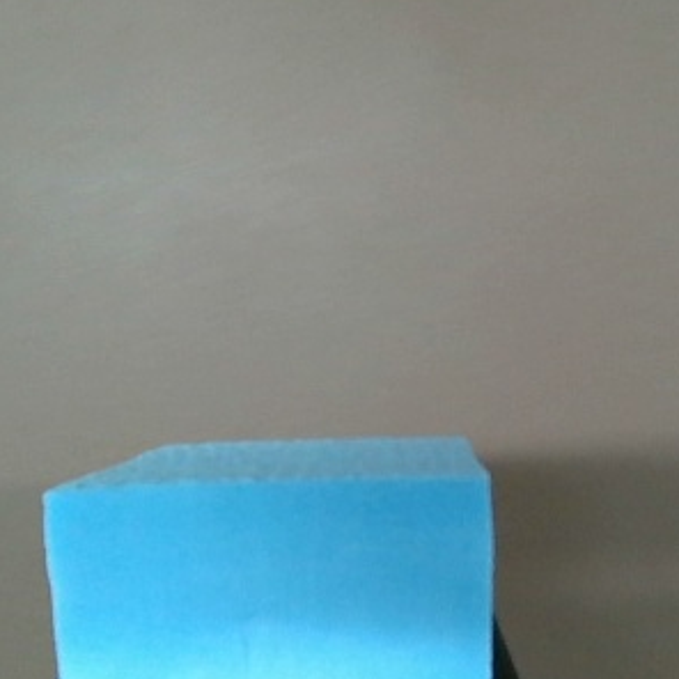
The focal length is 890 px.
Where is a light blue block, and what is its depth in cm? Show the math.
Location: (274, 604)
Edge pixels: (58, 656), (489, 656)
Apparent size = 489 - 58 = 431 px
Physical size ~ 5.5 cm
Depth = focal length * physical size / apparent size = 890 * 5.5 / 431 = 11.4 cm
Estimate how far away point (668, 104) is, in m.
0.286
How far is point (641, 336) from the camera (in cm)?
28.7
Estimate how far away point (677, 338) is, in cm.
28.6
